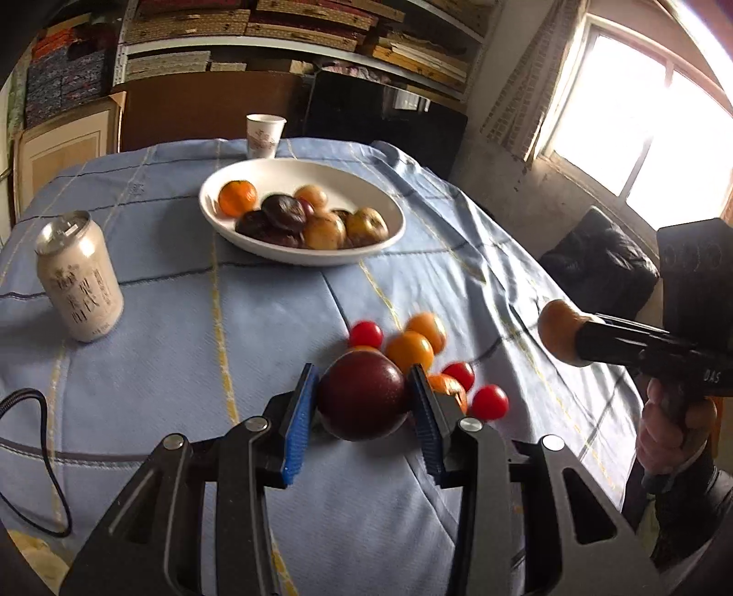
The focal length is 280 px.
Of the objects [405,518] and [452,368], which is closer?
[405,518]

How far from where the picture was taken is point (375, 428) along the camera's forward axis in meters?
0.103

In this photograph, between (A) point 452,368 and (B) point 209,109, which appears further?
(B) point 209,109

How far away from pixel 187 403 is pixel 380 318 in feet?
0.585

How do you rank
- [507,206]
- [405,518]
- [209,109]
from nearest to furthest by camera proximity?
[405,518], [209,109], [507,206]

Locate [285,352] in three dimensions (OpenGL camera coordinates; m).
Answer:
(-0.058, -0.038, -0.206)

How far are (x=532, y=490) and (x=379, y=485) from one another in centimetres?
12.1

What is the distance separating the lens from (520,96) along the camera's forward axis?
1047 millimetres

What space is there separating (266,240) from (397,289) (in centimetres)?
14.3

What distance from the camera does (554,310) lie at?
12.2 cm

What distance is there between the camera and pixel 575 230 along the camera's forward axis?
103.3 cm

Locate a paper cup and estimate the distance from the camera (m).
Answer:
(265, 135), 0.411 m

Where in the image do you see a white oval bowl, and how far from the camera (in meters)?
[367, 193], 0.401 meters

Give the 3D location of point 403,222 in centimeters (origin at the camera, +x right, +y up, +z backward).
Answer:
(4.9, 9.7, -33.0)

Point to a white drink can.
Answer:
(79, 282)

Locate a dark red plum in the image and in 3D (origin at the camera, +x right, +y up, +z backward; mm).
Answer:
[364, 394], at (1, -35, -103)

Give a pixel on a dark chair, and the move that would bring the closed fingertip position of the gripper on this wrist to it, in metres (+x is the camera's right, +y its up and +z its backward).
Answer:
(600, 271), offset (1.053, 0.172, -0.778)

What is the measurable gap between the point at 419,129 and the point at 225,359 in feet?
5.088

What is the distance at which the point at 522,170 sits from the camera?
127.9 centimetres

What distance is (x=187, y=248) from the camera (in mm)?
249

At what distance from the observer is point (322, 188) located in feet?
1.337

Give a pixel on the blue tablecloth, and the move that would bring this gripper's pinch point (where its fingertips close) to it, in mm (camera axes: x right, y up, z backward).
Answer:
(183, 330), offset (-140, 12, -58)

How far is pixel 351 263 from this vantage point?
1.000 feet
